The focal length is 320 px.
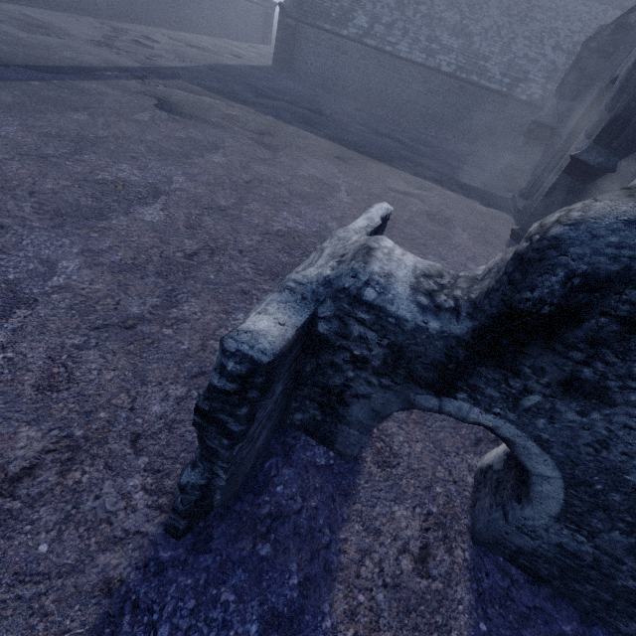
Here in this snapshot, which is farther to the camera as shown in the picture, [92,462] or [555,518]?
[92,462]

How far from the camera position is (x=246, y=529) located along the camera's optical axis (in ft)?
8.46

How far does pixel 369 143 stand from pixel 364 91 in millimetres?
11327

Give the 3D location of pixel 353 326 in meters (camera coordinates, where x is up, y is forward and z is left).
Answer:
(-0.06, 2.18, -0.24)

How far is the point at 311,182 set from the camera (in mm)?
8414

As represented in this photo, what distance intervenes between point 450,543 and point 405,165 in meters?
12.4

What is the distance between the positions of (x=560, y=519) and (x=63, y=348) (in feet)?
15.4

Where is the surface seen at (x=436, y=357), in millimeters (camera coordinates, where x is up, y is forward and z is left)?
(-257, 2080, -777)

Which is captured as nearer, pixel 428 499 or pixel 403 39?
pixel 428 499

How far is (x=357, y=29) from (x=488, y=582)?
26623 mm

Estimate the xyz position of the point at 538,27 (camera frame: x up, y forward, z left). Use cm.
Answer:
(1741, 1905, -1318)

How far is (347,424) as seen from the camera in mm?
2902

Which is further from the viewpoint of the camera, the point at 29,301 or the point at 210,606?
the point at 29,301

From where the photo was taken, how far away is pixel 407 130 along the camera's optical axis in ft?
58.6

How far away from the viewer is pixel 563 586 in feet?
8.96

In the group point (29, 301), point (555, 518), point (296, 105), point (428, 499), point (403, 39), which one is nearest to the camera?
point (555, 518)

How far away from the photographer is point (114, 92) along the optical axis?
9.48 m

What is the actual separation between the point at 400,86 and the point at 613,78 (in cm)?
1383

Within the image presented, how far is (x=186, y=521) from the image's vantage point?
2.33m

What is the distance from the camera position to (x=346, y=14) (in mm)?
20094

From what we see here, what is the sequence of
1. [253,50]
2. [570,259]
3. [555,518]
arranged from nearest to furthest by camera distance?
[570,259] → [555,518] → [253,50]

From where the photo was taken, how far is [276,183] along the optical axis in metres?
7.77

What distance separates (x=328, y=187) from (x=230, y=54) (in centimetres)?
2005
